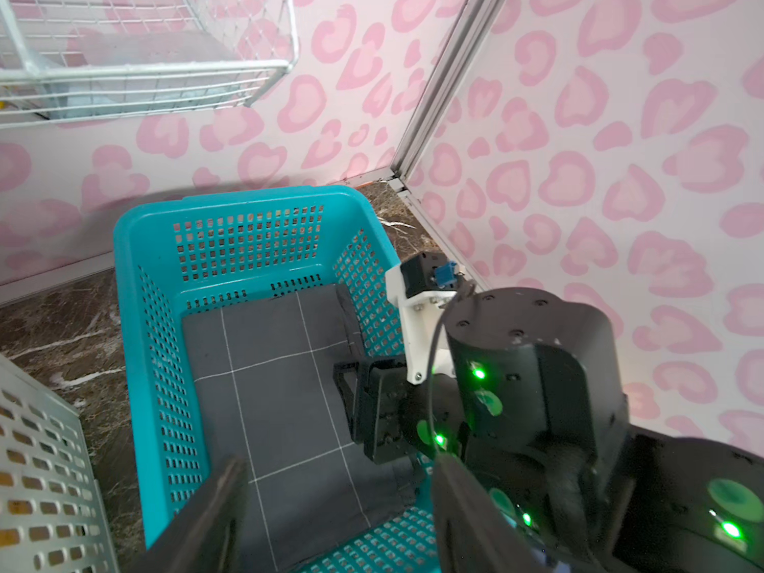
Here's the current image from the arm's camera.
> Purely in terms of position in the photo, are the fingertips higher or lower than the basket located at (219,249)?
Lower.
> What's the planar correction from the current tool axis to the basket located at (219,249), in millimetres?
Left by 137mm; down by 61mm.
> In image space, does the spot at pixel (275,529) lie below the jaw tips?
Yes.
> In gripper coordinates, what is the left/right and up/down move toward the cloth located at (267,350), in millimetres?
Left by 83mm; down by 155mm.
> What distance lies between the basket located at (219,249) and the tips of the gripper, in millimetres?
~333mm.
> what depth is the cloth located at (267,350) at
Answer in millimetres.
~388mm.
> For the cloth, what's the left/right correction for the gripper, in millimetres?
Left by 83mm.
